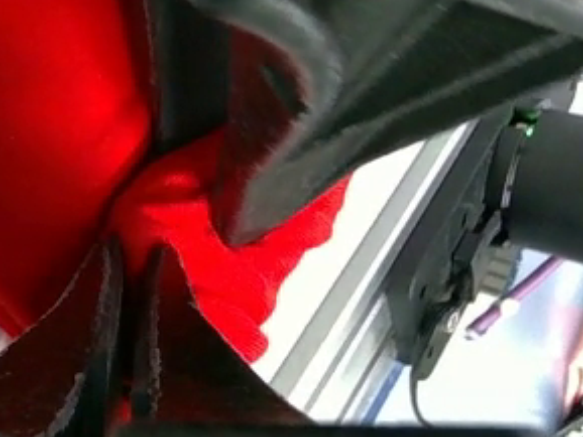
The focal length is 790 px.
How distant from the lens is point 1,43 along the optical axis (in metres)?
0.116

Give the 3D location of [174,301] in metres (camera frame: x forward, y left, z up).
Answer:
(0.111, 0.017, -0.012)

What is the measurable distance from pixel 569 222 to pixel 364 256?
0.104 metres

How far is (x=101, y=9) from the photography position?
0.421 feet

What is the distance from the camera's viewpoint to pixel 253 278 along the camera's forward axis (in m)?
0.159

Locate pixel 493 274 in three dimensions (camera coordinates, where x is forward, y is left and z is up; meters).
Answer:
(0.410, -0.098, -0.027)

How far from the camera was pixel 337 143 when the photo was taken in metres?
0.127

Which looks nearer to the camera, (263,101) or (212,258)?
(263,101)

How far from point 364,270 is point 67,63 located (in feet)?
0.580

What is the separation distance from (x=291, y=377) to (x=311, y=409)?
24 millimetres

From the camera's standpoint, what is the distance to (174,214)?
0.145m

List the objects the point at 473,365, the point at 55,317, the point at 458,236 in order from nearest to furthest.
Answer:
the point at 55,317 → the point at 458,236 → the point at 473,365

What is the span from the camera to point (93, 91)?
133 mm

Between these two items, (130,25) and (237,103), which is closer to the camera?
(237,103)

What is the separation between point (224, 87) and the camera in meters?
0.152

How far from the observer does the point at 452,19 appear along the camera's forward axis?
4.44 inches

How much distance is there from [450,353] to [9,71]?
331 millimetres

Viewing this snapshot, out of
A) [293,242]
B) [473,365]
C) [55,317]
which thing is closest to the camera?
[55,317]

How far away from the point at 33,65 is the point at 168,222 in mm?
39

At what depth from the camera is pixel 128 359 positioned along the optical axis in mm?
89

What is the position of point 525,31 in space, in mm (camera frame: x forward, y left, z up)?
(112, -32, 26)

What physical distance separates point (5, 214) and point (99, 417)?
6.3cm

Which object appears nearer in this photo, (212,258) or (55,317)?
(55,317)
